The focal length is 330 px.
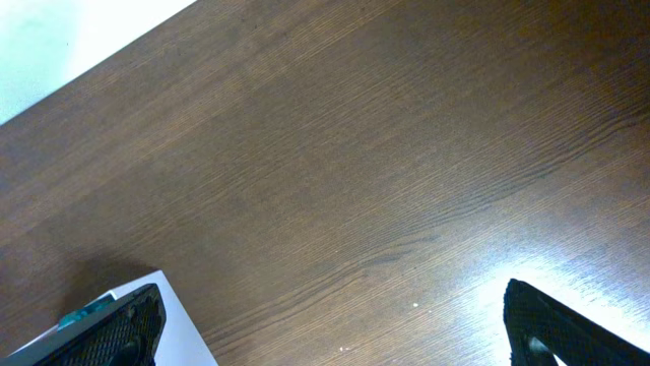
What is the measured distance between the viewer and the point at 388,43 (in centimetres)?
41.3

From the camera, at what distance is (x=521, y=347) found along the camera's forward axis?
83mm

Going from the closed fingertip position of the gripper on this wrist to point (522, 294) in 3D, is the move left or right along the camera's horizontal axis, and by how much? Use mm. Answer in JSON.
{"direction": "right", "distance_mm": 51}

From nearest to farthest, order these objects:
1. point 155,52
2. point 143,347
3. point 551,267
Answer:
point 143,347, point 551,267, point 155,52

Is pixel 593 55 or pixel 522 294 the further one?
pixel 593 55

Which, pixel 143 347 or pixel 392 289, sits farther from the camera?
pixel 392 289

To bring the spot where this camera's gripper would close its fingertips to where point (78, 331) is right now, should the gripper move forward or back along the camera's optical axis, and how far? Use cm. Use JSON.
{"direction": "back", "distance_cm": 3.0}

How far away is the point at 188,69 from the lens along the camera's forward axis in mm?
433

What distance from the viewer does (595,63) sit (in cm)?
39.1

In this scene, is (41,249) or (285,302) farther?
(41,249)

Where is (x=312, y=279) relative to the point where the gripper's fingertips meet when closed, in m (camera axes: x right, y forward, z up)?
(-0.012, 0.316, -0.086)

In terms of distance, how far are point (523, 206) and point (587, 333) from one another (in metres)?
0.379

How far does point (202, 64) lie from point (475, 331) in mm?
480

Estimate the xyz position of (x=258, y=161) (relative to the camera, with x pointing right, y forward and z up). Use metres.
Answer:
(-0.081, 0.421, 0.026)

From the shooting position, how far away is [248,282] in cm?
41.7

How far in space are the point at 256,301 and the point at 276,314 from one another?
0.031 metres

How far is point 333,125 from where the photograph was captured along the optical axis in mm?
415

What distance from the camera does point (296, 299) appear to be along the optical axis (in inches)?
16.22

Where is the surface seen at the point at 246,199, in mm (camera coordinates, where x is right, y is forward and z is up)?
(-97, 421, -23)

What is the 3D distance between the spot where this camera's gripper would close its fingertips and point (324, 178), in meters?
0.321

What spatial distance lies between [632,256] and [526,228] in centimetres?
12.2

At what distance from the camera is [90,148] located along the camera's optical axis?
0.441 m

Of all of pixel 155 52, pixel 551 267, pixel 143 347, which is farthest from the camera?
pixel 155 52

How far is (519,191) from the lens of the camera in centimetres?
39.4

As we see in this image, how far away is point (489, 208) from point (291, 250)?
246 mm

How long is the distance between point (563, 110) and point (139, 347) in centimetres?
47.5

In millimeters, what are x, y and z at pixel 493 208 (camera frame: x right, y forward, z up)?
(206, 396, -33)
